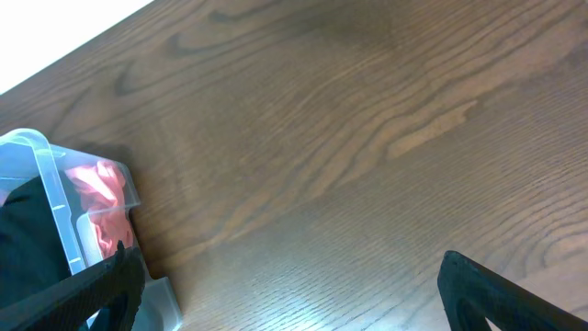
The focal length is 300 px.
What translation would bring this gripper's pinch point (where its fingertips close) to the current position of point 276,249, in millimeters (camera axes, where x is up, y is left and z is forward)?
(-70, 19, 272)

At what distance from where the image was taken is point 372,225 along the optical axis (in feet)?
1.151

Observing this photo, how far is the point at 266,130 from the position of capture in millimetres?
379

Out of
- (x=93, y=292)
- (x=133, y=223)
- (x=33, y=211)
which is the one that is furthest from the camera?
(x=133, y=223)

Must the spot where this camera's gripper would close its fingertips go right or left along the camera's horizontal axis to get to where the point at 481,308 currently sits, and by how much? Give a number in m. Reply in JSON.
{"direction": "right", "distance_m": 0.049}

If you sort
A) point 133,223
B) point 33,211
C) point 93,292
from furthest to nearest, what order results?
point 133,223, point 33,211, point 93,292

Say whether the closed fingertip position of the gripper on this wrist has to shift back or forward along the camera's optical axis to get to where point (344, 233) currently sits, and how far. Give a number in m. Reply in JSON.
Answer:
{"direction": "forward", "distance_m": 0.260}

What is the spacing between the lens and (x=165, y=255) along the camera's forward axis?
0.389 m

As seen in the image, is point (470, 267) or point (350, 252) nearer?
point (470, 267)

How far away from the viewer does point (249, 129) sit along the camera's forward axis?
0.383m

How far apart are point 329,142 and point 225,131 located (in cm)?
13.5

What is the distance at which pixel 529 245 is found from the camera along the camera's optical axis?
0.324 m

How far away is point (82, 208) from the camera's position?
31.0 cm

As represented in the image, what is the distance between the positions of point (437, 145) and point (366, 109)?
0.304 feet

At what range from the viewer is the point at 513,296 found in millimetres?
66

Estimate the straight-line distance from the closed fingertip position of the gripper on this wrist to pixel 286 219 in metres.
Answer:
0.274

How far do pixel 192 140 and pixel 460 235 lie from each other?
0.347m

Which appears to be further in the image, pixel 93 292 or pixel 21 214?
pixel 21 214

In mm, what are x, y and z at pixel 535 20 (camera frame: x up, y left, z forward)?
(165, -281, 340)

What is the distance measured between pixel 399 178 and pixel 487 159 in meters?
0.100

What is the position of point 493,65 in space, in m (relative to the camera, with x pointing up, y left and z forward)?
(0.114, -0.235, 0.343)

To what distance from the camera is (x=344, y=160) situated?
36.1 centimetres

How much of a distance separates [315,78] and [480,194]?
0.236 metres

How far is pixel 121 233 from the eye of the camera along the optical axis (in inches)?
14.38

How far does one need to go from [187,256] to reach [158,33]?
1.009ft

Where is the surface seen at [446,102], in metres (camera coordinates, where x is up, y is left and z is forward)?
(0.072, -0.182, 0.348)
